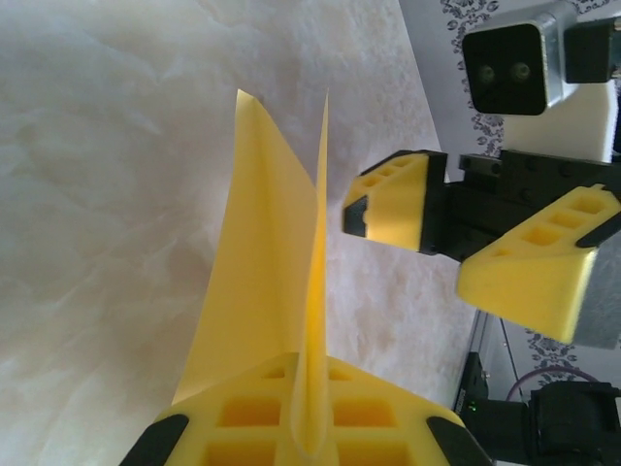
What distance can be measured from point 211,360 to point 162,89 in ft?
0.42

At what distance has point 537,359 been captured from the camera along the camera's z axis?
2.290 feet

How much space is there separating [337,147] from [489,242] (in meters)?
0.14

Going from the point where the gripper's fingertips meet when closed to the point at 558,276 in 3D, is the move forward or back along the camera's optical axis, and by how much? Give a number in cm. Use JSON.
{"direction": "forward", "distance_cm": 2.5}

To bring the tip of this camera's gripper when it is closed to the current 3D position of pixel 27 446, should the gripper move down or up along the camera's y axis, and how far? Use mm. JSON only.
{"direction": "down", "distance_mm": 31}

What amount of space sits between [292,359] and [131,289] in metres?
0.09

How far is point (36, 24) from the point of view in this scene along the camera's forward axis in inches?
5.48

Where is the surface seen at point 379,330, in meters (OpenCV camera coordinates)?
(0.063, 0.078, 0.317)

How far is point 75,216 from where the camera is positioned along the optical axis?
0.458 ft

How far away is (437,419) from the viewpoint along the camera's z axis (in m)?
0.06

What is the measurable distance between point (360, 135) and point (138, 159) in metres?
0.23

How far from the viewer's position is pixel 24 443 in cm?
11.7

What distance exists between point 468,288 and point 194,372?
117mm

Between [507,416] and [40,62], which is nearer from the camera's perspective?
[40,62]

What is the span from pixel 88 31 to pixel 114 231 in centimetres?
8.3

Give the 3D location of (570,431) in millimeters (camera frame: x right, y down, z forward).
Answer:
(249, 183, 354)

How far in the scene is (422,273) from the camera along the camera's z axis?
0.42m

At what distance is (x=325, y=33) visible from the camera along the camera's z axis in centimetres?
32.3

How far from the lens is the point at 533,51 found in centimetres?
15.7

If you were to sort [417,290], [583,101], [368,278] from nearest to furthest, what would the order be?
[583,101] → [368,278] → [417,290]

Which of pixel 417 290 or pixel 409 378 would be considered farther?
pixel 417 290

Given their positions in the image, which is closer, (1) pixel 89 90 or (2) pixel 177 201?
(1) pixel 89 90

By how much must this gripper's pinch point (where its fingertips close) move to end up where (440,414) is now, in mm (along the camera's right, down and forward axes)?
(22, -4, -30)

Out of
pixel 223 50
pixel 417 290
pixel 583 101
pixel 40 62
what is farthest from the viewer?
pixel 417 290

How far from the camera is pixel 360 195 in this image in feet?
0.66

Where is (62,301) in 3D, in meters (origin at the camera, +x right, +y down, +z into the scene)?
(-0.084, 0.023, 0.132)

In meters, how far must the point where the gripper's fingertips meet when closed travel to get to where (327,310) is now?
0.17
